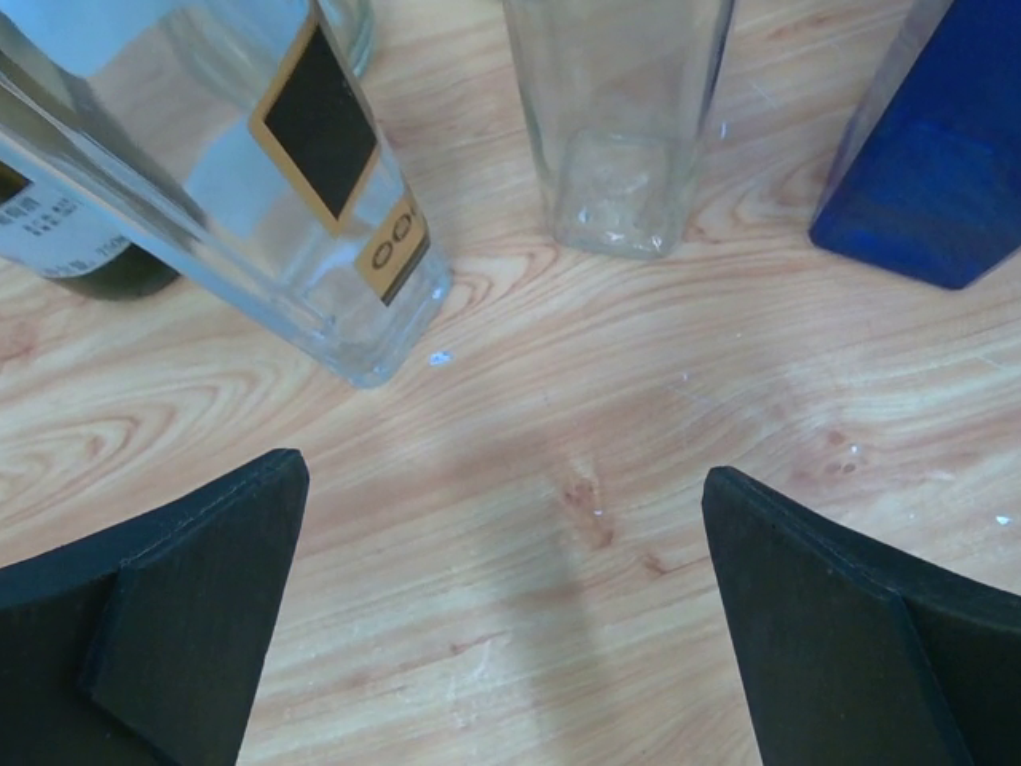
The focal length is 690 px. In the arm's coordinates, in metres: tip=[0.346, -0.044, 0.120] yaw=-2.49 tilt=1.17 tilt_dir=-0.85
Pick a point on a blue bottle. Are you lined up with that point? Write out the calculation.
Blue bottle: at (1013, 110)
Going straight down, the gripper lands at: (552, 525)
Offset right in the picture ≈ 0.123 m
Offset up in the picture ≈ 0.090 m
Picture right, in the arm's axes = (cos(yaw), sin(yaw)) = (cos(-2.49), sin(-2.49)) = (-0.795, -0.606)
Picture up, in the arm's axes = (-sin(yaw), cos(yaw)) = (0.606, -0.795)
Move = offset right × picture right + offset up × picture up = 0.123 × (-0.795, -0.606) + 0.090 × (0.606, -0.795) = (-0.043, -0.146) m
Target = tip + move = (0.346, -0.044) + (-0.043, -0.146) = (0.303, -0.190) m
Distance to move = √((-0.043)² + (-0.146)²) = 0.152 m
Lined up (within 0.02 m)? 0.152 ≥ 0.02, so no
